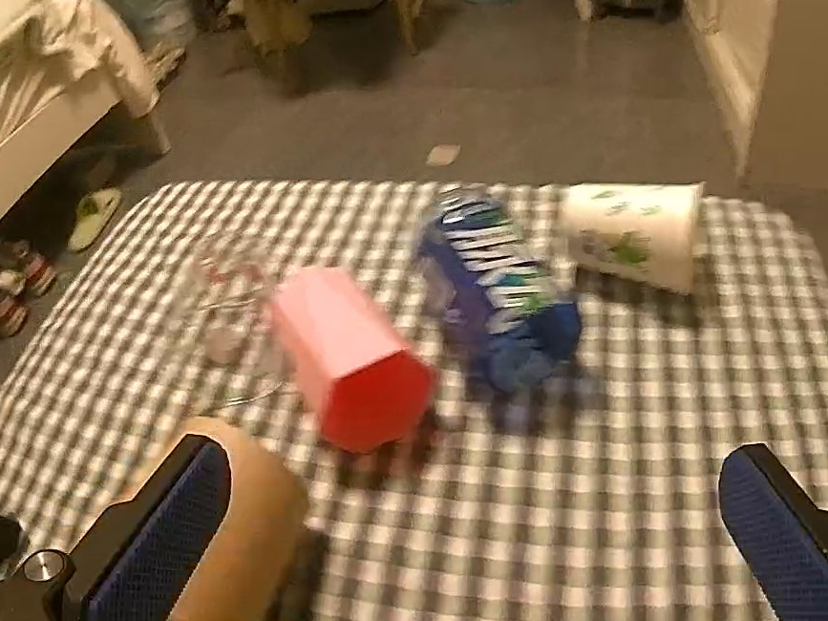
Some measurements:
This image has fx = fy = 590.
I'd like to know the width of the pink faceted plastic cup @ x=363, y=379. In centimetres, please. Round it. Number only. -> 6
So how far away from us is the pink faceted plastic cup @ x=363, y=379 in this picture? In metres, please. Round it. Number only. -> 0.27
